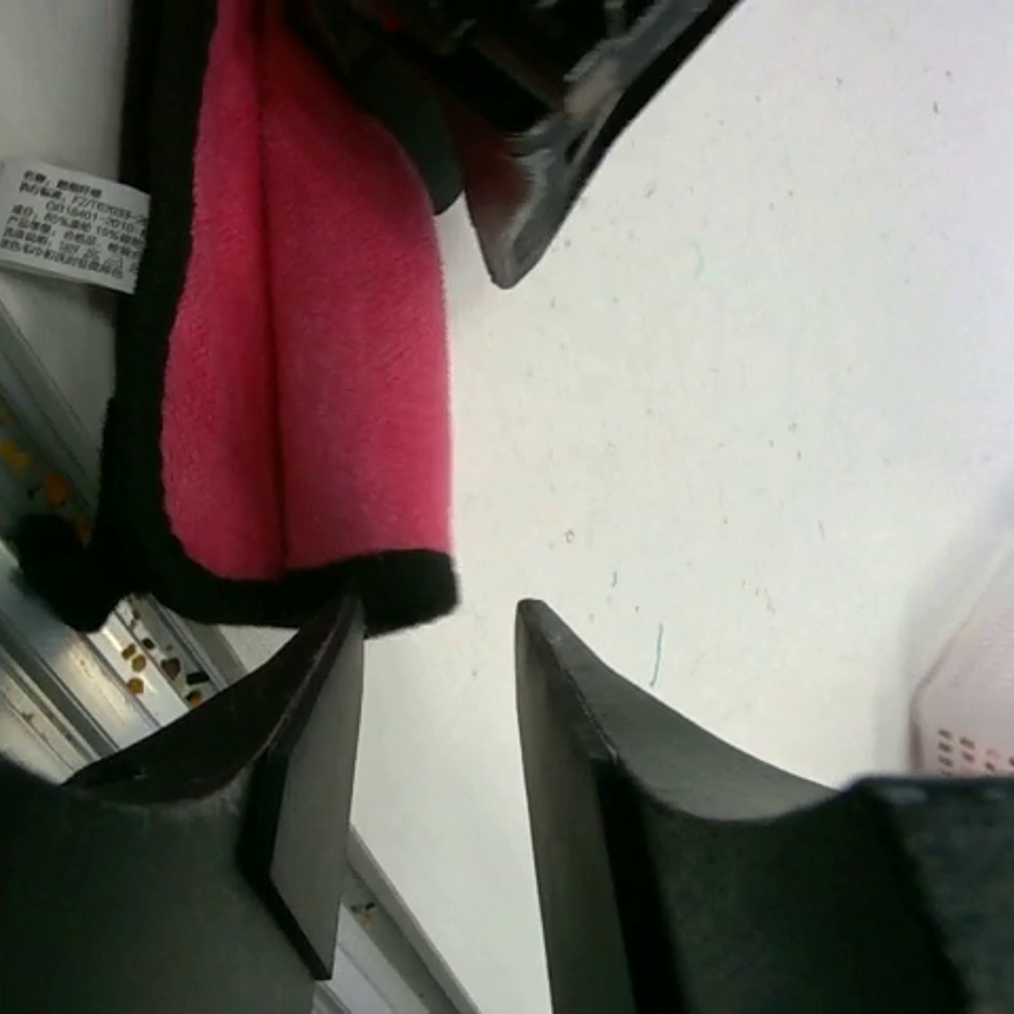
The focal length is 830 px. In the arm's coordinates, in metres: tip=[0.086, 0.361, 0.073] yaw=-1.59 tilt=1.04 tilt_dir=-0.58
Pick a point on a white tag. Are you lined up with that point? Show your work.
White tag: at (60, 222)
Where the gripper would land if lowered straight down: (378, 608)
Error right in the picture ≈ -0.045 m
Error up in the picture ≈ 0.074 m
Picture right, in the arm's axes = (cos(yaw), sin(yaw)) = (cos(-1.59), sin(-1.59)) = (-0.019, -1.000)
Picture up, in the arm's axes = (-sin(yaw), cos(yaw)) = (1.000, -0.019)
Move = error right · picture right + error up · picture up = -0.045 · (-0.019, -1.000) + 0.074 · (1.000, -0.019) = (0.075, 0.044) m
Goal = tip + move = (0.086, 0.361) + (0.075, 0.044) = (0.161, 0.405) m
Distance to move = √(0.075² + 0.044²) = 0.087 m
Lined up (within 0.02 m)? 0.087 ≥ 0.02, so no
